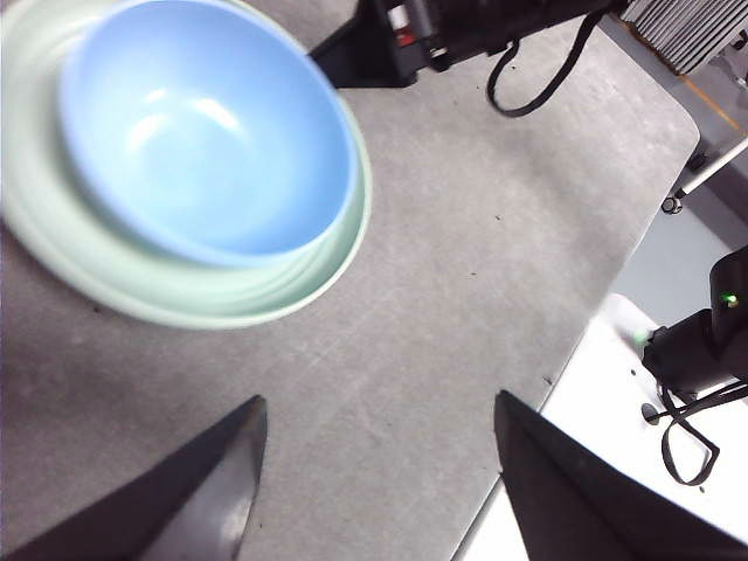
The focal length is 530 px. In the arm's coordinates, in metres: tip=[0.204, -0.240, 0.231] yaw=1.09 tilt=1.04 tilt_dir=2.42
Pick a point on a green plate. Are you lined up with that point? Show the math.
Green plate: at (133, 279)
Spot straight below the gripper: (240, 559)
Error right in the image ≈ -0.084 m
Error up in the image ≈ 0.120 m
Image right, in the arm's axes = (cos(yaw), sin(yaw)) = (cos(1.09), sin(1.09)) = (0.462, 0.887)
Image up, in the arm's axes = (-sin(yaw), cos(yaw)) = (-0.887, 0.462)
Move = error right × image right + error up × image up = -0.084 × (0.462, 0.887) + 0.120 × (-0.887, 0.462) = (-0.145, -0.019) m
Goal = tip + move = (0.204, -0.240) + (-0.145, -0.019) = (0.059, -0.259) m
Length of the move = √((-0.145)² + (-0.019)²) = 0.146 m
Lined up (within 0.02 m)? 0.146 ≥ 0.02, so no
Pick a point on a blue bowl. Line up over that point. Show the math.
Blue bowl: at (206, 133)
Spot straight below the gripper: (240, 559)
Error right in the image ≈ -0.067 m
Error up in the image ≈ 0.220 m
Image right, in the arm's axes = (cos(yaw), sin(yaw)) = (cos(1.09), sin(1.09)) = (0.462, 0.887)
Image up, in the arm's axes = (-sin(yaw), cos(yaw)) = (-0.887, 0.462)
Move = error right × image right + error up × image up = -0.067 × (0.462, 0.887) + 0.220 × (-0.887, 0.462) = (-0.226, 0.042) m
Goal = tip + move = (0.204, -0.240) + (-0.226, 0.042) = (-0.022, -0.198) m
Length of the move = √((-0.226)² + 0.042²) = 0.230 m
Lined up before moving (within 0.02 m)? 0.230 ≥ 0.02, so no
